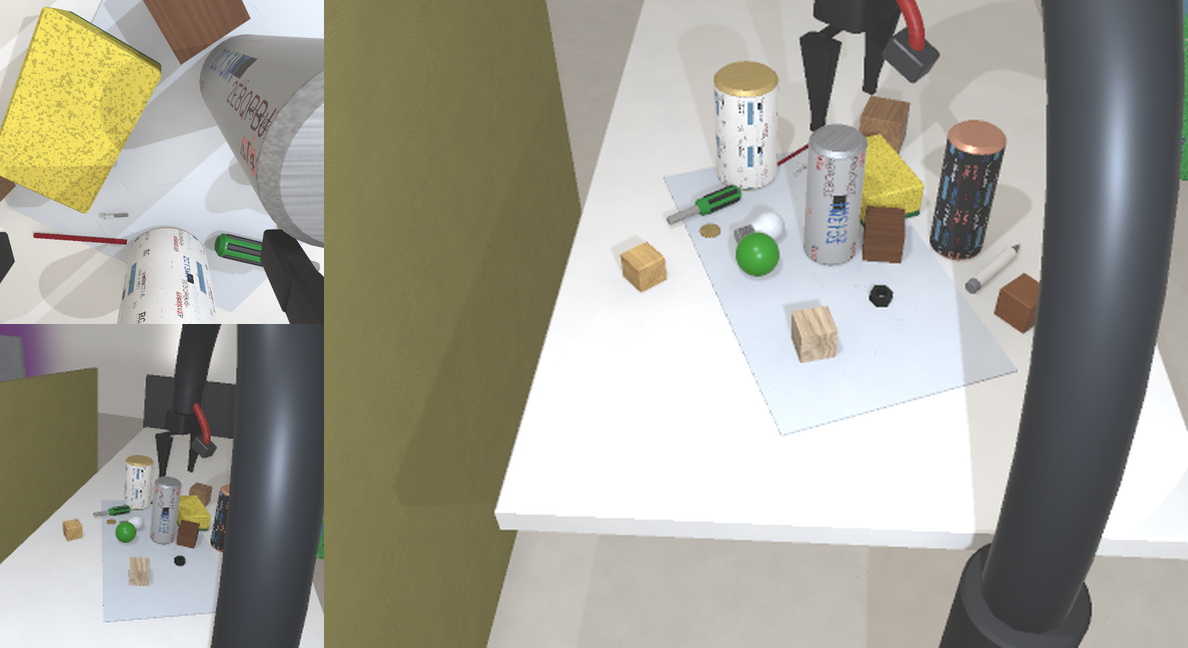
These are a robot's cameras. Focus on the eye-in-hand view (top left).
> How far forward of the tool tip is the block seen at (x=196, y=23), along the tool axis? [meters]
Around 0.080 m.
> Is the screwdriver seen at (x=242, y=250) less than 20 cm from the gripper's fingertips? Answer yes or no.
Yes.
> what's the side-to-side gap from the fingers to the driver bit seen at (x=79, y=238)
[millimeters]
59 mm left.
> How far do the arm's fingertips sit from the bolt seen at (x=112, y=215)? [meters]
Around 0.139 m.
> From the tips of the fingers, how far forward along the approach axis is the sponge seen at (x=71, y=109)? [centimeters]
Around 7.9 cm.
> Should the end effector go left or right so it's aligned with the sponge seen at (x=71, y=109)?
Left.
